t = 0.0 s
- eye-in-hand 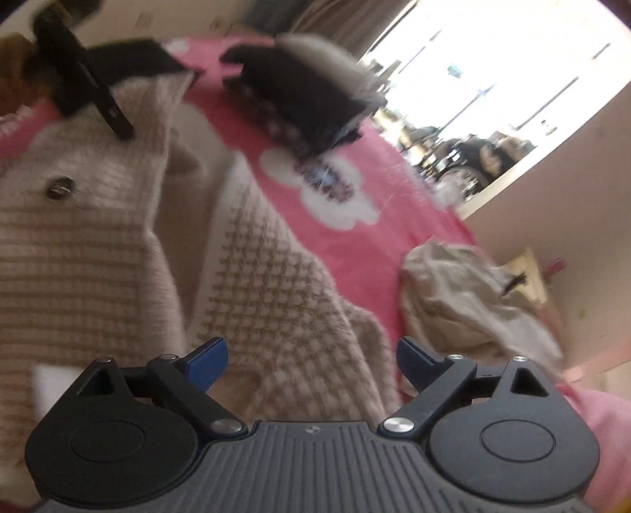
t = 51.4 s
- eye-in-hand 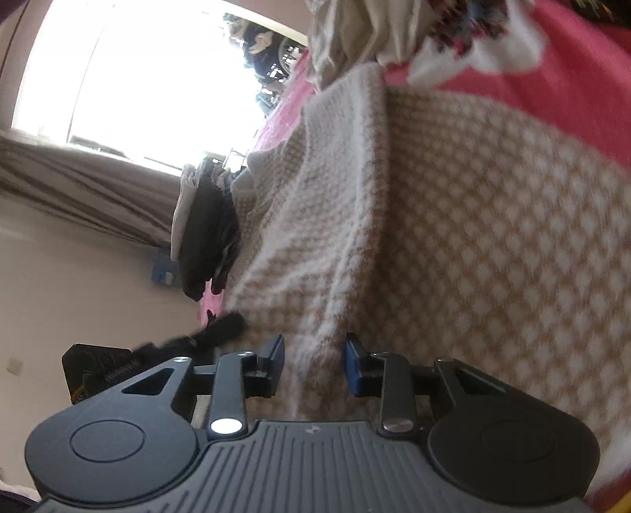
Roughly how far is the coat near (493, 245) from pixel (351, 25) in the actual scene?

approx. 39.3 centimeters

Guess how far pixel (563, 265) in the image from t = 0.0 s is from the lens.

approx. 114.7 centimeters

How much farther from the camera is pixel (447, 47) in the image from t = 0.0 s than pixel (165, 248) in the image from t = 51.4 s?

40.4 centimeters

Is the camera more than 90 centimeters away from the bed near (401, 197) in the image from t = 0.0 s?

nope

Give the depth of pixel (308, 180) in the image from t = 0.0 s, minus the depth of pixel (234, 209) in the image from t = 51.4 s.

-9.7 centimeters

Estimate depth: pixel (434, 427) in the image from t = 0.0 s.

approx. 5.5 centimeters

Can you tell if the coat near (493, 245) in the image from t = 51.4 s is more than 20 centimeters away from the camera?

nope

